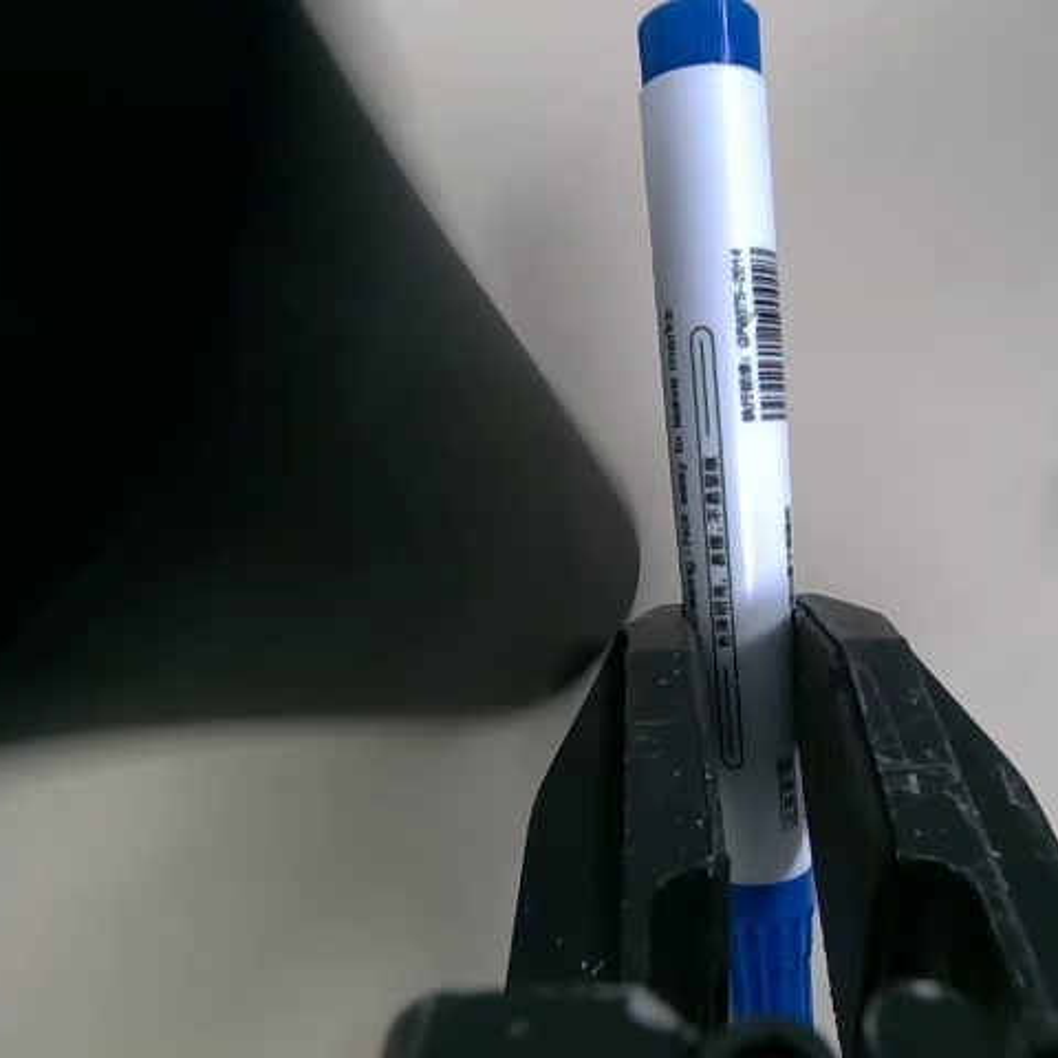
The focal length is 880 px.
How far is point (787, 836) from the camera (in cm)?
9.9
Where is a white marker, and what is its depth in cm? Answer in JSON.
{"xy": [704, 87], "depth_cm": 9.0}
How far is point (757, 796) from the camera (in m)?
0.097
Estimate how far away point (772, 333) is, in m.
0.096
